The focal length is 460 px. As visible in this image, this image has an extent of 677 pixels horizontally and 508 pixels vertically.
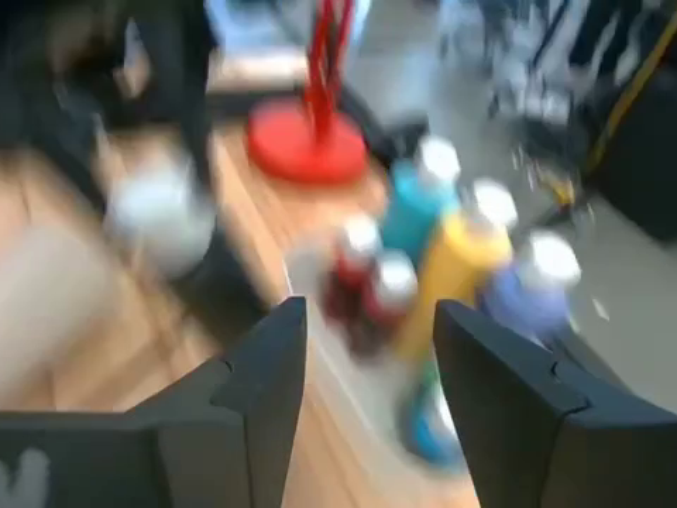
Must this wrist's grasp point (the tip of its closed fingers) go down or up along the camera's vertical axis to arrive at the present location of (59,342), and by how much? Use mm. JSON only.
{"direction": "down", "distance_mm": 40}

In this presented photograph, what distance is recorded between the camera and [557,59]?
282.5cm

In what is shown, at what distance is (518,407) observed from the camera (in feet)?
0.224

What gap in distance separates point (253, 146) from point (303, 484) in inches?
14.36

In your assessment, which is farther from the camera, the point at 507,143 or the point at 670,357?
the point at 507,143

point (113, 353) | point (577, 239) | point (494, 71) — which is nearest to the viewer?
point (113, 353)

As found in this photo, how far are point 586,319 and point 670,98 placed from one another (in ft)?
3.352

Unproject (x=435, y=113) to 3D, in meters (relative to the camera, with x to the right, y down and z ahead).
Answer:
(0.541, -0.785, 2.557)

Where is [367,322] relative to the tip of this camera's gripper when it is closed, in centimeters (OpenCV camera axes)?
(1.2, 3.3, 23.6)

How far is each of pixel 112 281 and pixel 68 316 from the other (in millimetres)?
39

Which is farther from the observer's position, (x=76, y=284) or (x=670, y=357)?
(x=670, y=357)

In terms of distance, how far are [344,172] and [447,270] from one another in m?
0.248

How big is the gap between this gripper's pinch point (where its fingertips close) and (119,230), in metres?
0.085

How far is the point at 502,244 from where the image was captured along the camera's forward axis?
0.299 metres

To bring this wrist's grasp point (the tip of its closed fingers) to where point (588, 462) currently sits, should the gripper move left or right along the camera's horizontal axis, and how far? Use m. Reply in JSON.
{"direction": "right", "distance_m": 0.019}

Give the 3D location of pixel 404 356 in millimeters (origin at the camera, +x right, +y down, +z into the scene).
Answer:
(55, 85, 379)

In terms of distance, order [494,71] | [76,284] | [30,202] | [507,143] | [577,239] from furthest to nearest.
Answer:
[494,71], [507,143], [577,239], [30,202], [76,284]

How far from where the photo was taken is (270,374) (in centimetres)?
7.1

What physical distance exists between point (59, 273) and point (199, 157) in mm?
204

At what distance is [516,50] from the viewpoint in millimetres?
3176

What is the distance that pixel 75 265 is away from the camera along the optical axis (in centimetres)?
29.8

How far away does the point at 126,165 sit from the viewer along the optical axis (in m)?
0.487

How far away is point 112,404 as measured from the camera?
1.036 ft

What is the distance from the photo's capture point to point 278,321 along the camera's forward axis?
0.090 metres

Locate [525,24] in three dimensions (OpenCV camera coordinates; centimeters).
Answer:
(126.0, -154.4, 306.7)

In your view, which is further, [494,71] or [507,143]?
[494,71]

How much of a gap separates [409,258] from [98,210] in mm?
243
